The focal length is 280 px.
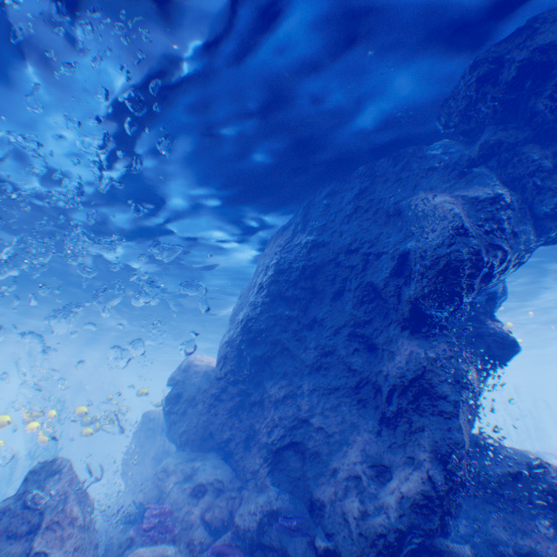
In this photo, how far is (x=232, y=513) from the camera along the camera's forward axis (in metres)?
7.85

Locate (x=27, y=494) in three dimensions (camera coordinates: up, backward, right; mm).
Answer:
(-5221, -6723, -6061)

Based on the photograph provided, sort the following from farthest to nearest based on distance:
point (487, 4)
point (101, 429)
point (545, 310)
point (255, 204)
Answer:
point (101, 429), point (545, 310), point (255, 204), point (487, 4)

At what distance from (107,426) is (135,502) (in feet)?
111

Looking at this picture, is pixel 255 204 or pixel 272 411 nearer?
pixel 272 411

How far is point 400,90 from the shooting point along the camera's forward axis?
6.41 metres

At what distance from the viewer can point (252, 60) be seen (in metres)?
5.79

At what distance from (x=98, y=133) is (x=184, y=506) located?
1076cm

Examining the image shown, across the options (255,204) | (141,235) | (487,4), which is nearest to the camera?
(487,4)

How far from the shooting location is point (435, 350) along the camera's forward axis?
656cm

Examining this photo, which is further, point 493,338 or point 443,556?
point 493,338

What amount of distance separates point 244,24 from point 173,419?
12642 mm

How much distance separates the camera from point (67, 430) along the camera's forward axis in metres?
30.6

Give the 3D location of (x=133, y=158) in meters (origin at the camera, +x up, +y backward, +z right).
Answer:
(3.41, -7.95, -4.13)

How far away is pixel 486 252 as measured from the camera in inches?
226

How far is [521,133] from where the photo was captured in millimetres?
6156

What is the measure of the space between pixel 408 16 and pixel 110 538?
14.5m

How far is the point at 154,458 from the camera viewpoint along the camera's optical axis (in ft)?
46.1

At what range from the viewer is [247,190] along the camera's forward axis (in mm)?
9172

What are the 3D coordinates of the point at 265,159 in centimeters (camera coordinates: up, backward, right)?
(345, -808, -39)

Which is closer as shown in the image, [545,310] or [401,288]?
[401,288]

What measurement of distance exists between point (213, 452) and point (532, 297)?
22.1 meters

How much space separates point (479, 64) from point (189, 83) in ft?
20.2
